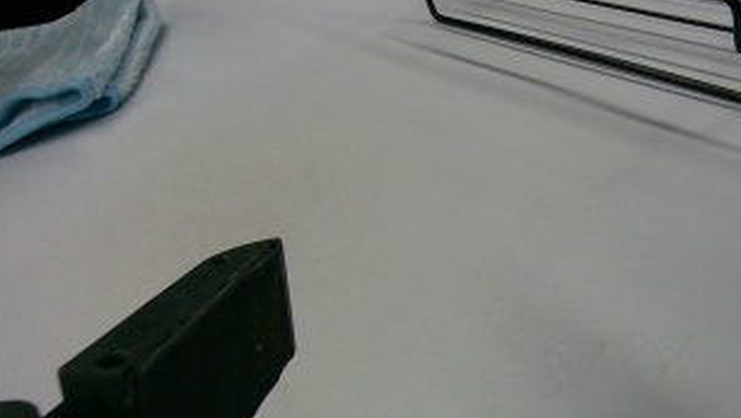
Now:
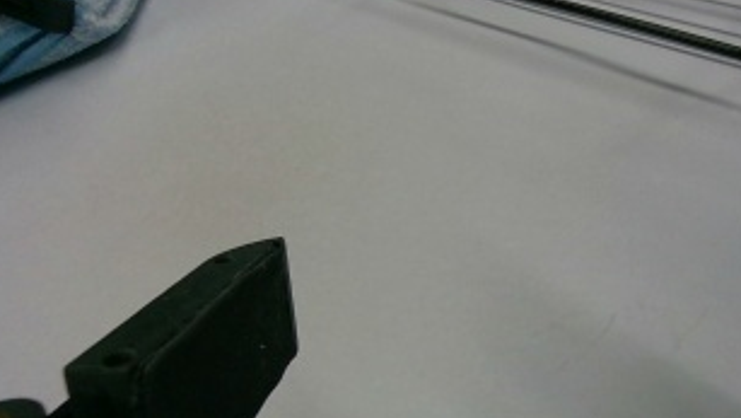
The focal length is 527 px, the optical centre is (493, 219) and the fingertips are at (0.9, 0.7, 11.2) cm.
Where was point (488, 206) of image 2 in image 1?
[486, 238]
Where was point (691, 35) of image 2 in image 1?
[677, 75]
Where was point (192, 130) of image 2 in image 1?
[204, 168]
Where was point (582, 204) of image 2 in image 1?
[576, 235]
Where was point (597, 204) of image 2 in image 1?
[589, 235]
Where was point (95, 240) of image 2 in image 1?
[112, 273]
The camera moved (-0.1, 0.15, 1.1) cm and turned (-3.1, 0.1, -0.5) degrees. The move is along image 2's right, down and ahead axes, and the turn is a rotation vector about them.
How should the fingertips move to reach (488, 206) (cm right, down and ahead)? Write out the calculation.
Same point in image 1: (486, 238)
Lens distortion: small
With the camera's turn undone = (486, 238) rotated by (3.1, -0.1, 0.5) degrees = (485, 209)
Parallax in x = 485 − 488 = -3 px, too small to triangulate
Estimated depth ≈ 18.8 cm
Right of the camera = (x − centre x) × depth ÷ focal length = (488 − 493) × 18.8 ÷ 527 = -0.2 cm
Down from the camera = (y − centre y) × depth ÷ focal length = (206 − 219) × 18.8 ÷ 527 = -0.5 cm
From the fingertips = (right, down, depth) − fingertips = (-0.2, -0.5, 18.8) − (0.9, 0.7, 11.2) = (-1.1, -1.2, 7.6) cm
Between the fingers? no
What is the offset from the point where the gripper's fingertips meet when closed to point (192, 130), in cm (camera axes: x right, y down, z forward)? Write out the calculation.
Same point in image 1: (204, 168)
Lens distortion: small
With the camera's turn undone = (204, 168) rotated by (3.1, -0.1, 0.5) degrees = (201, 136)
Parallax in x = 201 − 192 = 9 px, too small to triangulate
Estimated depth ≈ 26.2 cm
Right of the camera = (x − centre x) × depth ÷ focal length = (192 − 493) × 26.2 ÷ 527 = -15.0 cm
Down from the camera = (y − centre y) × depth ÷ focal length = (130 − 219) × 26.2 ÷ 527 = -4.4 cm
From the fingertips = (right, down, depth) − fingertips = (-15.0, -4.4, 26.2) − (0.9, 0.7, 11.2) = (-15.9, -5.1, 15.0) cm
Between the fingers? no
